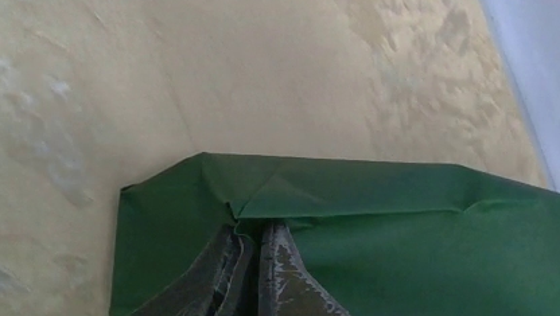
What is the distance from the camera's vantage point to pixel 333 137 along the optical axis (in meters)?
0.249

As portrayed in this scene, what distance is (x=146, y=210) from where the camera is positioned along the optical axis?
0.188 m

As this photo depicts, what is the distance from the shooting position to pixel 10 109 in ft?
0.593

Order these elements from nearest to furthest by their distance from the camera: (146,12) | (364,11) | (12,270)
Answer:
1. (12,270)
2. (146,12)
3. (364,11)

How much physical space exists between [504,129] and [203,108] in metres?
0.179

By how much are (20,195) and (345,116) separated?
134mm

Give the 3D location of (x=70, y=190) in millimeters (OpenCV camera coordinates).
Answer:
(-68, 10, 191)

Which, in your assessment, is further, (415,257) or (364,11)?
(364,11)

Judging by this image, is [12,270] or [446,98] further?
[446,98]

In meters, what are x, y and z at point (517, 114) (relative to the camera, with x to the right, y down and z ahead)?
(0.132, -0.024, 0.320)

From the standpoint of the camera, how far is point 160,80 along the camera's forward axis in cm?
20.7

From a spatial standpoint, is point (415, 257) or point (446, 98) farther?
point (446, 98)

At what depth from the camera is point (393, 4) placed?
0.270m

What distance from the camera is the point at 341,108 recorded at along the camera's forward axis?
252 millimetres

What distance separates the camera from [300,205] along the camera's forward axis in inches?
6.68

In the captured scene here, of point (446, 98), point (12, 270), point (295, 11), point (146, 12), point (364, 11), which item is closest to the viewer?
point (12, 270)

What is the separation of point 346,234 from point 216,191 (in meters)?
0.044

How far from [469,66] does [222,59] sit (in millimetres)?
143

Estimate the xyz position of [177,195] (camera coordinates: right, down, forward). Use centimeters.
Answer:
(-3.2, 1.2, 18.3)

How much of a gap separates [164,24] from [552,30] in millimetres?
220

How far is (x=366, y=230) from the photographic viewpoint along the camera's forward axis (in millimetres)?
184

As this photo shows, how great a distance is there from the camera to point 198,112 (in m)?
0.215

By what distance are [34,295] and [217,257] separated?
0.099 metres
